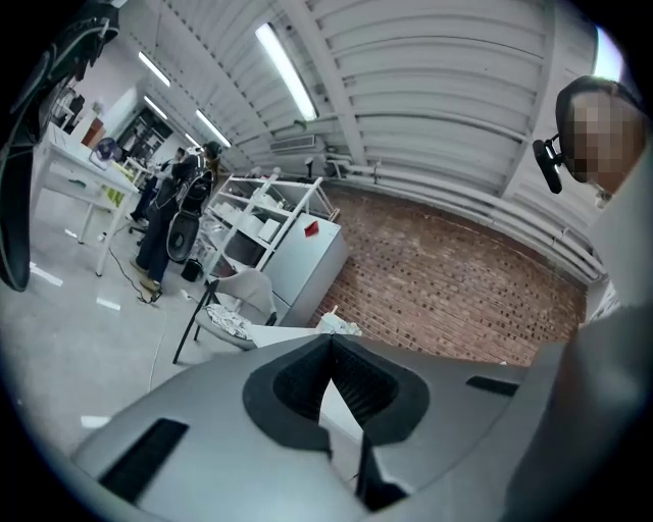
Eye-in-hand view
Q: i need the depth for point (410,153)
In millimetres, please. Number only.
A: 1661
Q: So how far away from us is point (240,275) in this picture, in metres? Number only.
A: 1.160
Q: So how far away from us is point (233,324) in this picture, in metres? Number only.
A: 0.880
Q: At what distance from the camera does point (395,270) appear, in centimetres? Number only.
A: 168.9
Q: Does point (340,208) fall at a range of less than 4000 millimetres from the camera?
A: yes
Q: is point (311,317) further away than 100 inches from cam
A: no
